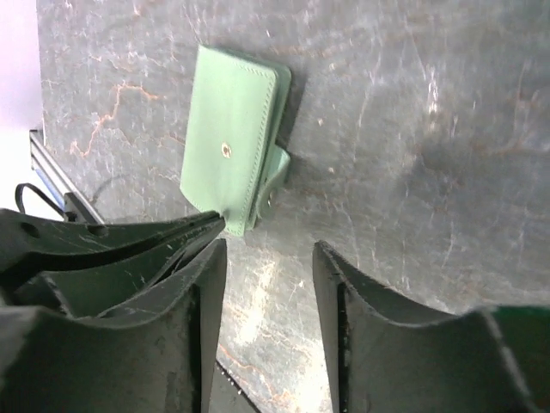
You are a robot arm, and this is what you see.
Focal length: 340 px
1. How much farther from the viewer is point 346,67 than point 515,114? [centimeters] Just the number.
4.2
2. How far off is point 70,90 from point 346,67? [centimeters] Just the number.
40.6
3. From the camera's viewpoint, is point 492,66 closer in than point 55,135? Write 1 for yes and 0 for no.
1
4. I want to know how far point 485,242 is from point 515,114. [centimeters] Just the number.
4.9
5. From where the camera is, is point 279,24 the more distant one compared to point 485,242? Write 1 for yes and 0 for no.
1
